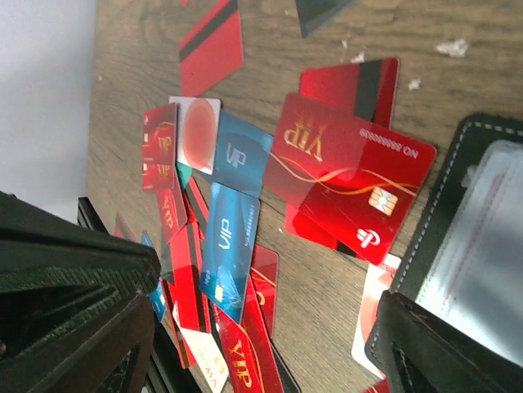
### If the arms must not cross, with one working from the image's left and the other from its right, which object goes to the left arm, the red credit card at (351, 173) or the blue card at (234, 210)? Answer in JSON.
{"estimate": "the blue card"}

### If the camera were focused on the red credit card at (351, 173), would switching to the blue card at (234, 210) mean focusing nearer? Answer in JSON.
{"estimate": "no"}

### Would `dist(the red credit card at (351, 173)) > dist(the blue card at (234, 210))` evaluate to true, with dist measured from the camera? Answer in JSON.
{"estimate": "no"}

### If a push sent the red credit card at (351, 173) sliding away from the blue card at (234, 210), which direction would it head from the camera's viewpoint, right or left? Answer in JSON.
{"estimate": "right"}

